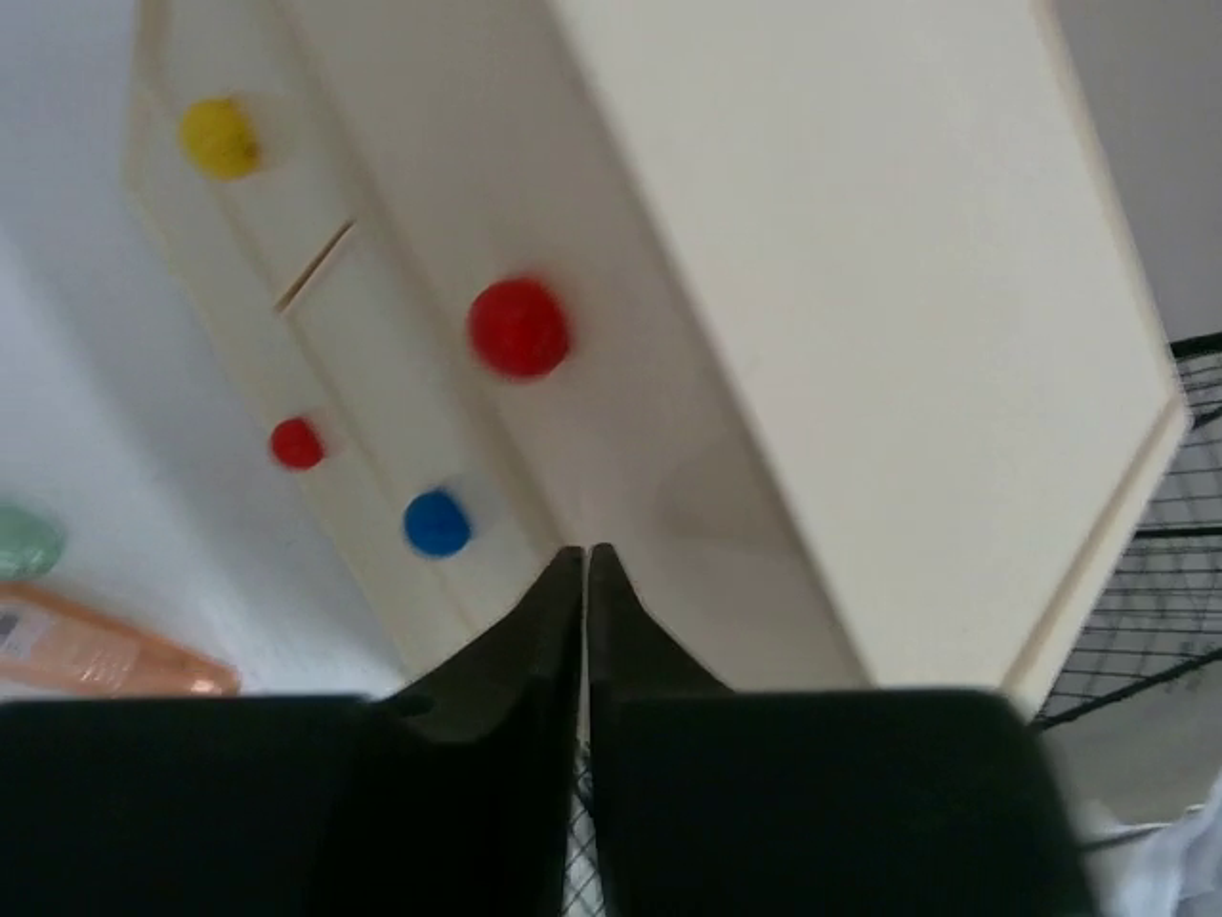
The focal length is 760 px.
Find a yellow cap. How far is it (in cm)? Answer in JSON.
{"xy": [218, 138], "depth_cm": 17.9}
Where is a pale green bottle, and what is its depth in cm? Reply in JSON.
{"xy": [31, 543], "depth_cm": 24.1}
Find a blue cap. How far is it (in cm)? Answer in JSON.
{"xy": [434, 520], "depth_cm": 20.2}
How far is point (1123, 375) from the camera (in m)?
0.199
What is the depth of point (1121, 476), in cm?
19.1
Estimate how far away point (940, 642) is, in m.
0.134
